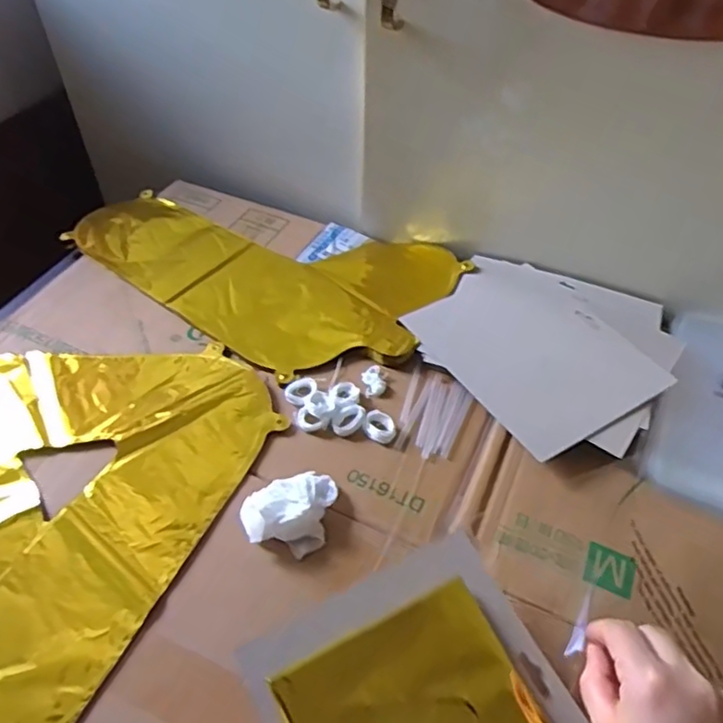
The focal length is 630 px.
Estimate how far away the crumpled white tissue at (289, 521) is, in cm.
46.1
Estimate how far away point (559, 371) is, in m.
0.564
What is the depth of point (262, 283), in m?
0.654
